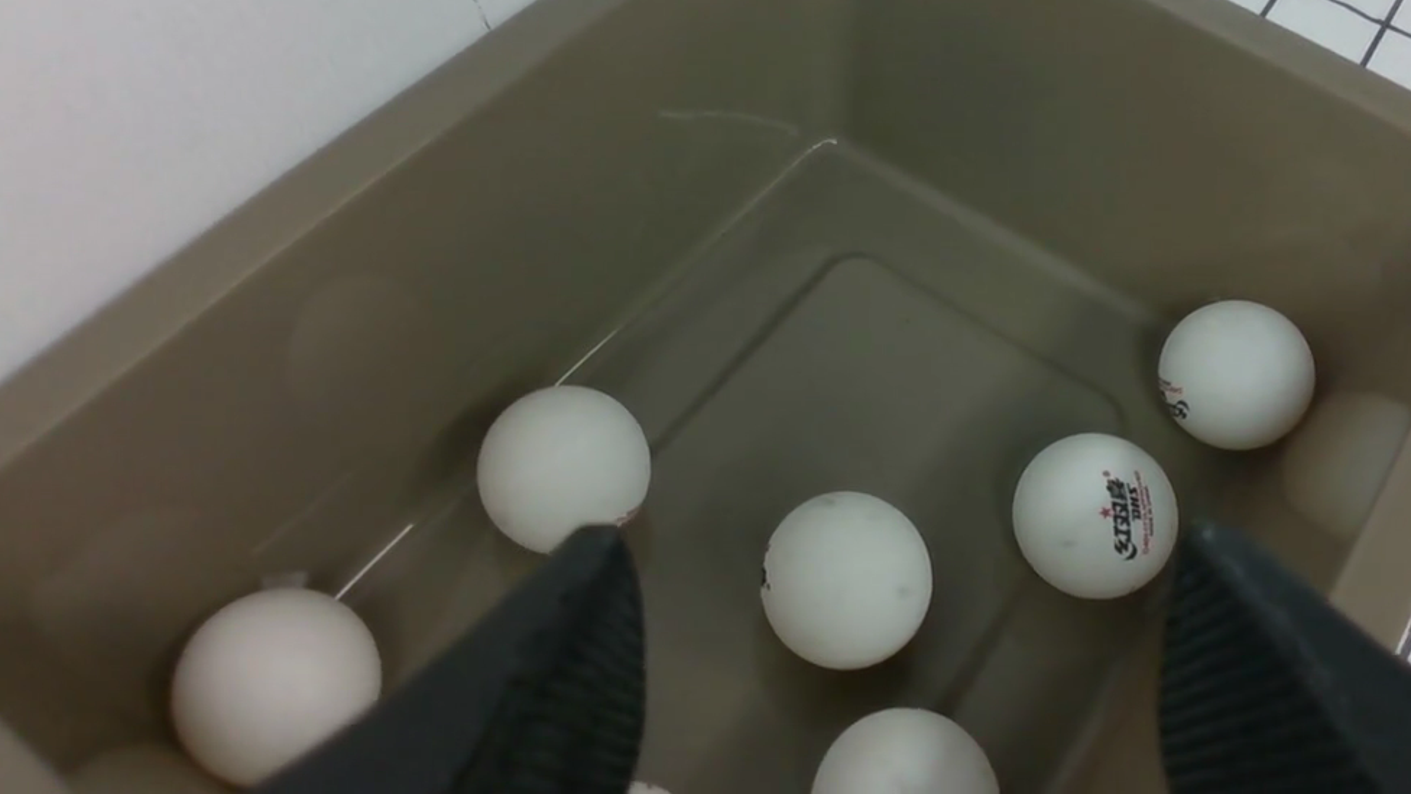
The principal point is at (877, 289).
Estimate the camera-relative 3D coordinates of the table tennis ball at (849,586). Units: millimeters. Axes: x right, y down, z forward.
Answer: (-6, 66, 289)
